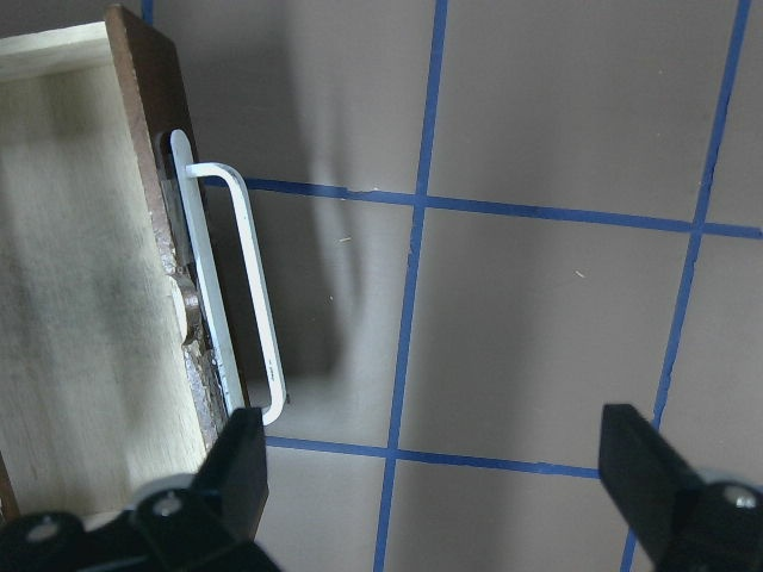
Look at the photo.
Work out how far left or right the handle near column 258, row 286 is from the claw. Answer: 9.6 cm to the left
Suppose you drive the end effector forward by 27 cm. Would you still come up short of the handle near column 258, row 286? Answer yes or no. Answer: No
